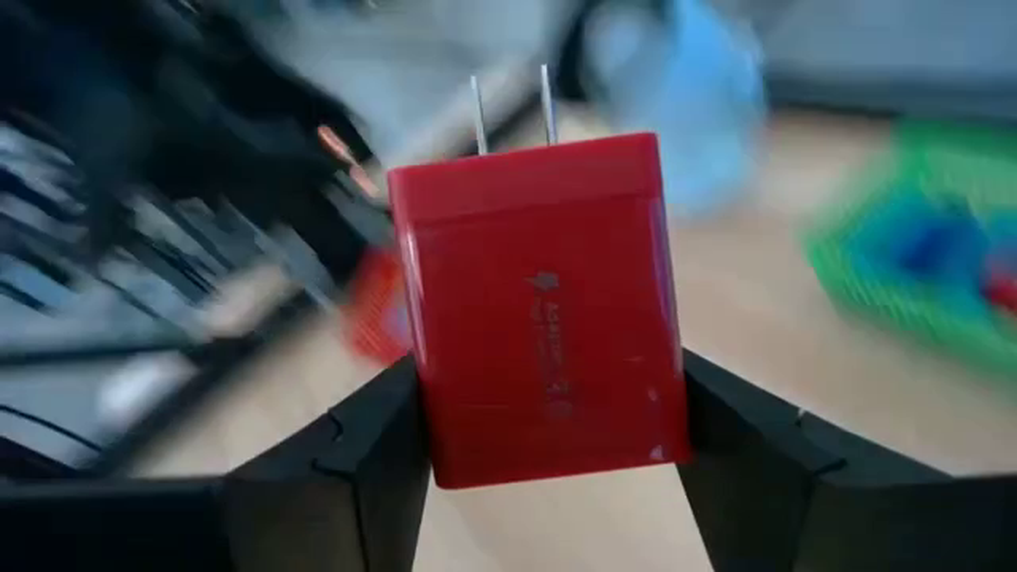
the red plug adapter est. width: 4.4 cm
closer one (the red plug adapter, the green basket): the red plug adapter
